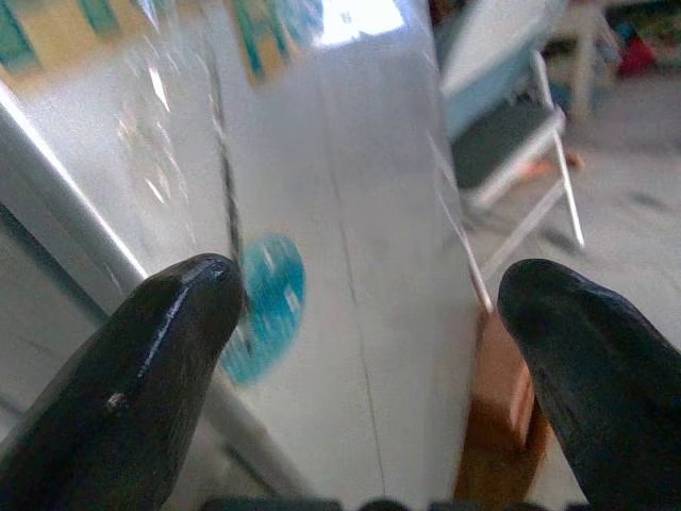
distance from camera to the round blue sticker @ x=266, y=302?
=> 0.223 meters.
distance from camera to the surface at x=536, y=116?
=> 0.912 meters.
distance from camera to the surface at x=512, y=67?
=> 0.900 meters.
